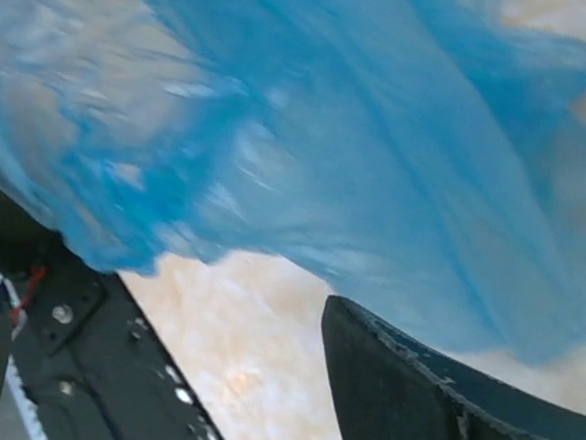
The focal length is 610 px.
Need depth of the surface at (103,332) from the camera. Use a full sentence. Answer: In camera coordinates, the surface at (103,332) has a depth of 418 mm.
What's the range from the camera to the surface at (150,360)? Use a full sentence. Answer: The distance from the camera to the surface at (150,360) is 392 mm.
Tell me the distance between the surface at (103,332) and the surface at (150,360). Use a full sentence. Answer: The 3D distance between the surface at (103,332) and the surface at (150,360) comes to 50 mm.
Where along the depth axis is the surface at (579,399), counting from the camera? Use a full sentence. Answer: From the viewpoint of this photo, the surface at (579,399) is 282 mm away.
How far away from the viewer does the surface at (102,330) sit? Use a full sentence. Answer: The z-distance from the camera to the surface at (102,330) is 420 mm.
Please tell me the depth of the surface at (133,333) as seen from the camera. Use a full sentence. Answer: The depth of the surface at (133,333) is 406 mm.
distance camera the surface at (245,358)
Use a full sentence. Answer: The distance between the lens and the surface at (245,358) is 362 mm.
